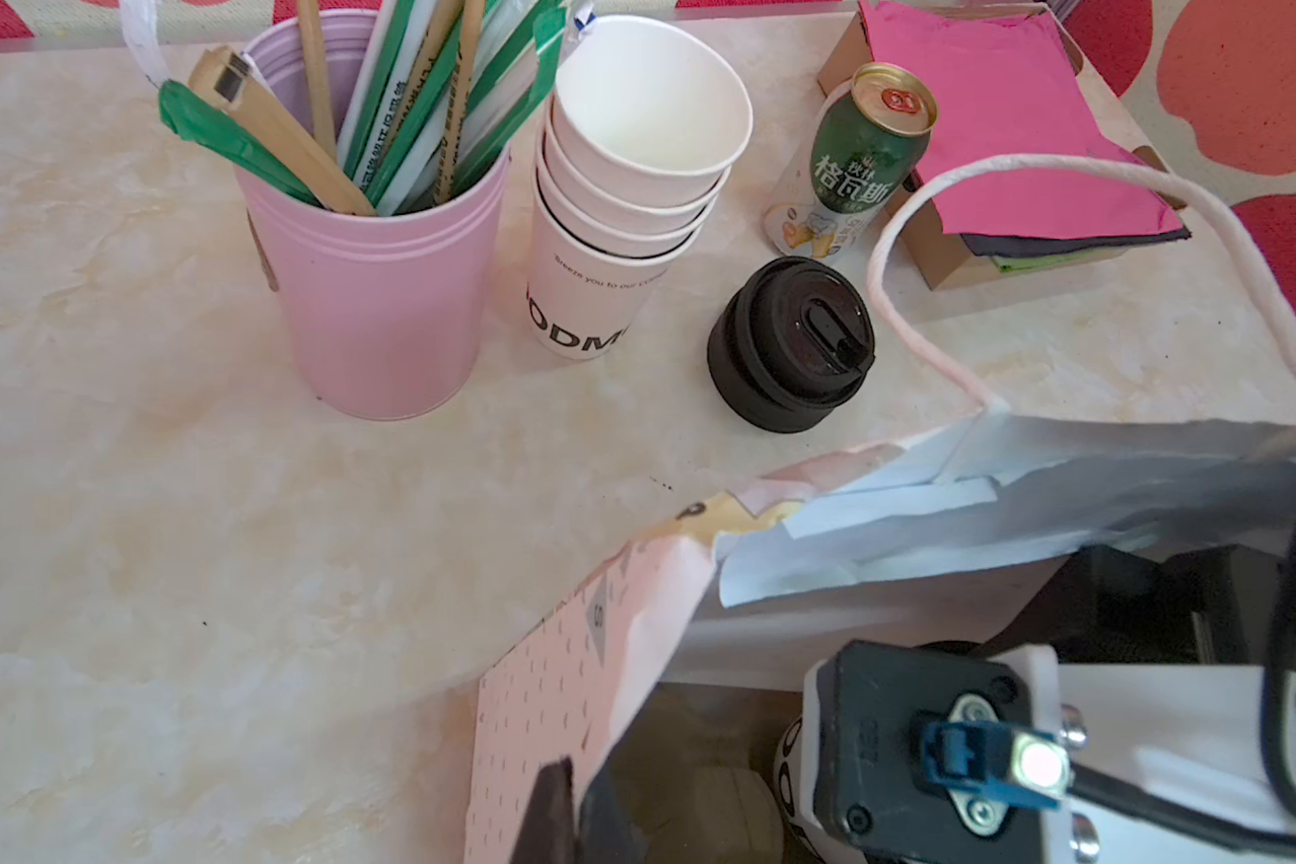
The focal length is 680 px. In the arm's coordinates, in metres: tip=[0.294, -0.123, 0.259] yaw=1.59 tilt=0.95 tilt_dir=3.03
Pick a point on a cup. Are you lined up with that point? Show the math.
Cup: pixel (650, 100)
Going straight down, the gripper lands at: (468, 789)
Offset right in the image ≈ 0.062 m
Offset up in the image ≈ 0.270 m
Image right, in the arm's axes = (cos(yaw), sin(yaw)) = (cos(1.59), sin(1.59)) = (-0.019, 1.000)
Image up, in the arm's axes = (-sin(yaw), cos(yaw)) = (-1.000, -0.019)
Move = offset right · image right + offset up · image up = 0.062 · (-0.019, 1.000) + 0.270 · (-1.000, -0.019) = (-0.271, 0.057) m
Goal = tip + move = (0.294, -0.123) + (-0.271, 0.057) = (0.023, -0.066) m
Distance to move = √((-0.271)² + 0.057²) = 0.277 m
Lined up (within 0.02 m)? 0.277 ≥ 0.02, so no
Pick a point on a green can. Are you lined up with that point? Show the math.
Green can: pixel (853, 163)
Going straight down, the gripper lands at: (468, 789)
Offset right in the image ≈ 0.205 m
Offset up in the image ≈ 0.306 m
Image right, in the arm's axes = (cos(yaw), sin(yaw)) = (cos(1.59), sin(1.59)) = (-0.019, 1.000)
Image up, in the arm's axes = (-sin(yaw), cos(yaw)) = (-1.000, -0.019)
Move = offset right · image right + offset up · image up = 0.205 · (-0.019, 1.000) + 0.306 · (-1.000, -0.019) = (-0.310, 0.199) m
Goal = tip + move = (0.294, -0.123) + (-0.310, 0.199) = (-0.016, 0.076) m
Distance to move = √((-0.310)² + 0.199²) = 0.368 m
Lined up (within 0.02 m)? 0.368 ≥ 0.02, so no
